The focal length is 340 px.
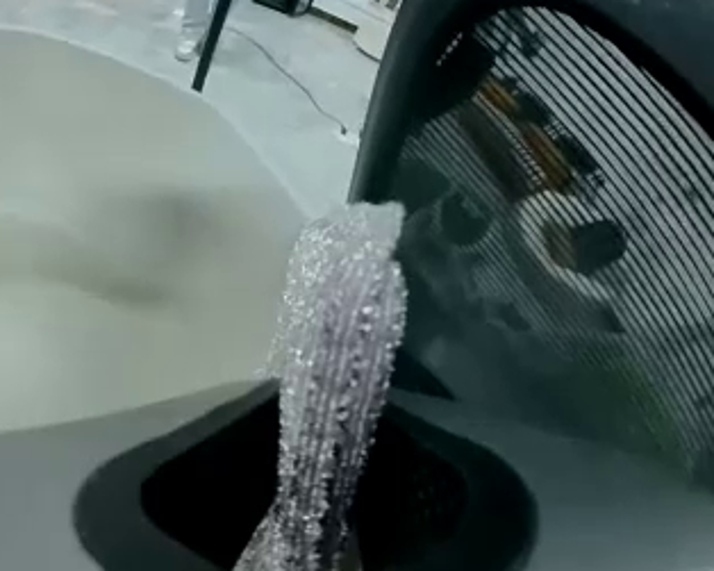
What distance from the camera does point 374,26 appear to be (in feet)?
8.620

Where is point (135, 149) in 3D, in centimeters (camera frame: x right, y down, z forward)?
(-11.1, -6.5, 14.1)

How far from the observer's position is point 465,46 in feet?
0.368

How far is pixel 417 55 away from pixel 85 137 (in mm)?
170

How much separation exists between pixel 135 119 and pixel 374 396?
0.166 meters

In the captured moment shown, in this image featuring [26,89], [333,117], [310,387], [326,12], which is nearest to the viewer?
[310,387]

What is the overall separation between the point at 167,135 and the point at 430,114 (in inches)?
5.07

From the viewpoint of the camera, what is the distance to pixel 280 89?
1792mm

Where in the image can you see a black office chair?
(687,167)

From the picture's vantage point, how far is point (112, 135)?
0.136m

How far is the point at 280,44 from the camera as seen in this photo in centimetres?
210.8

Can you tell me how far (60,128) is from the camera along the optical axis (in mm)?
125

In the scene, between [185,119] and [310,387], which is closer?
[310,387]

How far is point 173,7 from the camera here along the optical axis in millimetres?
1636

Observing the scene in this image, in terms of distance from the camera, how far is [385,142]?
166 millimetres

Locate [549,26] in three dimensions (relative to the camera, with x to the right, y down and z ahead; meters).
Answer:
(0.068, -0.083, 0.087)

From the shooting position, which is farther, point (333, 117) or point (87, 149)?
point (333, 117)

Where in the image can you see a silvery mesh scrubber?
(335, 367)
